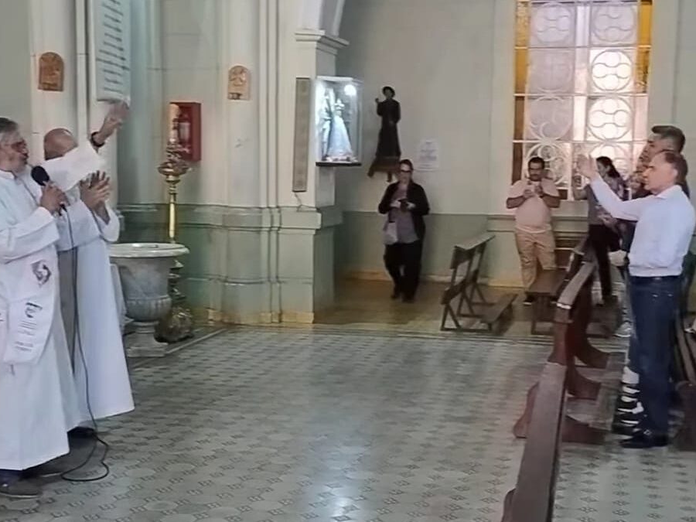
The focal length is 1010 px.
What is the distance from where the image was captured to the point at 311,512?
4297 mm

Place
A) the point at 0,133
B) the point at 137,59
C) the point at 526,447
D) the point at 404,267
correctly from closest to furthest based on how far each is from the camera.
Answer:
the point at 526,447, the point at 0,133, the point at 137,59, the point at 404,267

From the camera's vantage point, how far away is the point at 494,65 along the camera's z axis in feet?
37.5

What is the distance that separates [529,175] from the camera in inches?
408

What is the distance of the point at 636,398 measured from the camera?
18.0 feet

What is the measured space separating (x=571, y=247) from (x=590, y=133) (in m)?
1.30

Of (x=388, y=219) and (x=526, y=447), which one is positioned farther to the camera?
(x=388, y=219)

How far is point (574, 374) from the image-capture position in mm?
6236

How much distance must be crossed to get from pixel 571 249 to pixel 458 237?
1.41 meters

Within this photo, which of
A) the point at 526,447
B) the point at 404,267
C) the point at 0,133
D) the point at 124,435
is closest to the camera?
the point at 526,447

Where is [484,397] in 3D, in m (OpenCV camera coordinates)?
(0.86, 0.86, 6.38)

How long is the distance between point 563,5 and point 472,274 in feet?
12.1

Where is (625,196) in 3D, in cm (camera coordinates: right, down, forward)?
(270, -63, 985)

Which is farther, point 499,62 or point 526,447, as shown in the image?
point 499,62

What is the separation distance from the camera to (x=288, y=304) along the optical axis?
9079mm

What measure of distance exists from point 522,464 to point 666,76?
9279mm

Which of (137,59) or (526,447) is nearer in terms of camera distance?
(526,447)

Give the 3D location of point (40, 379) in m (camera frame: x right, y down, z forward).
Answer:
(-1.34, 0.52, 4.42)

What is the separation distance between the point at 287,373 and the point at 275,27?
11.1 ft

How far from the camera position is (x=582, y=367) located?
7.27 metres

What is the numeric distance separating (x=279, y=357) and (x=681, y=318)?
9.93ft

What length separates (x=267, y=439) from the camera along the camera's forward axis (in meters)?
5.39

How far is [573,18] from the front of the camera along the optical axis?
11192 millimetres
